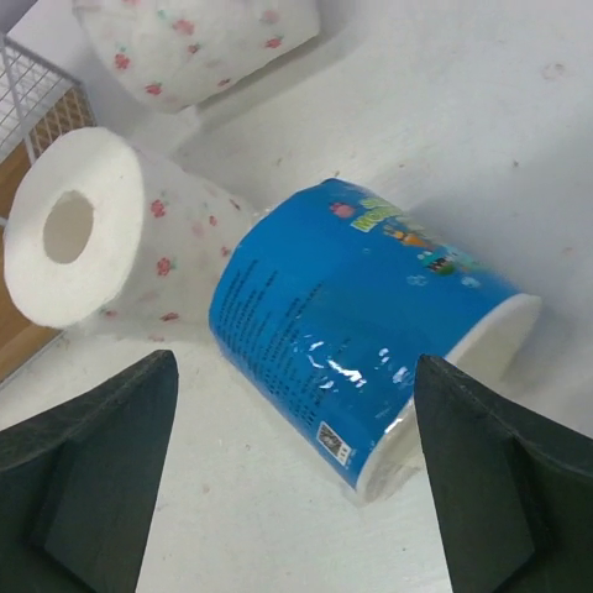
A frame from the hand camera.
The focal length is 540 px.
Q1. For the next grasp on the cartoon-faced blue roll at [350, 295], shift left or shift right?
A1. The answer is right.

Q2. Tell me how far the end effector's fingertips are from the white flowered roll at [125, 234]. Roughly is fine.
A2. It measures 14 centimetres.

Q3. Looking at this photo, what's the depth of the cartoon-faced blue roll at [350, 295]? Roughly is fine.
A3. 20 centimetres, roughly.

